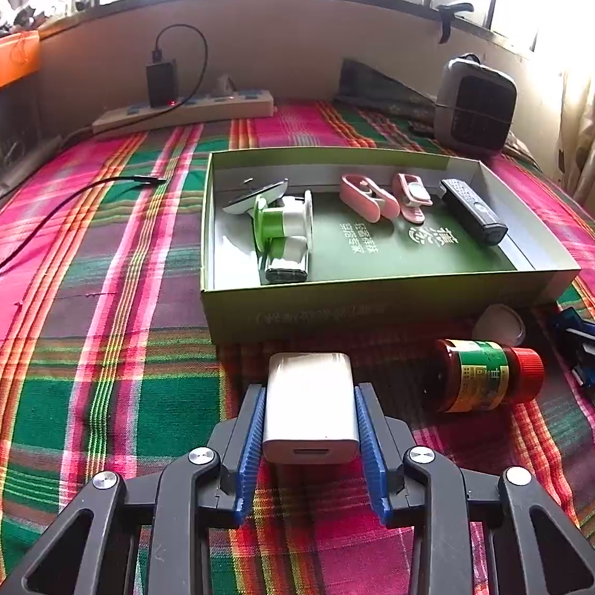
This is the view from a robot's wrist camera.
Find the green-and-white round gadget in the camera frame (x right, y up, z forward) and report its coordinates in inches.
-0.3, 1.9, 6.7
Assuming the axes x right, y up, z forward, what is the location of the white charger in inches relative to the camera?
0.0, -1.4, 4.2
